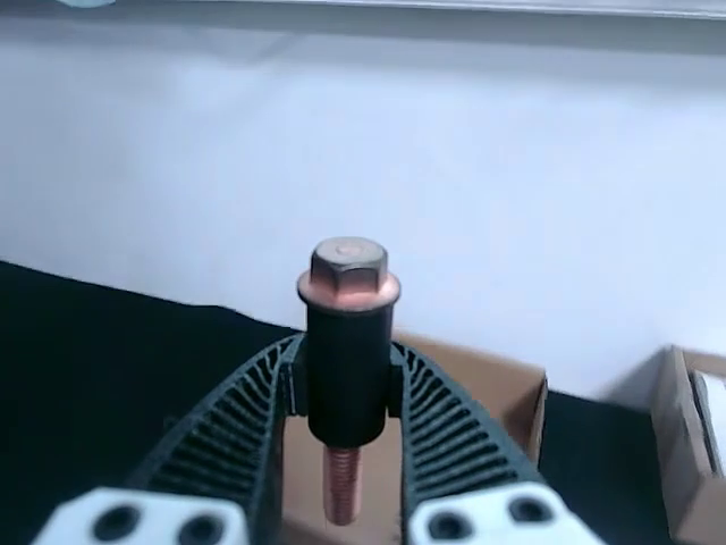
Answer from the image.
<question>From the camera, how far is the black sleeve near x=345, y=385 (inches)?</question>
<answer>Depth: 4.4 inches.</answer>
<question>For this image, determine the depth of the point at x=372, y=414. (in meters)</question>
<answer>The camera is 0.117 meters from the point at x=372, y=414.</answer>
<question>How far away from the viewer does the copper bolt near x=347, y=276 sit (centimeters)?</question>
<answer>10.2 centimeters from the camera.</answer>
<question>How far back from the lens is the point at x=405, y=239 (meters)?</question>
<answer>I'd say 0.358 meters.</answer>
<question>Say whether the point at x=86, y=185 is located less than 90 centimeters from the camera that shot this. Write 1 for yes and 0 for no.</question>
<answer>1</answer>
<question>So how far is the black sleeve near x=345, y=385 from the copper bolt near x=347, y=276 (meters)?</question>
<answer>Best guess: 0.025 meters.</answer>
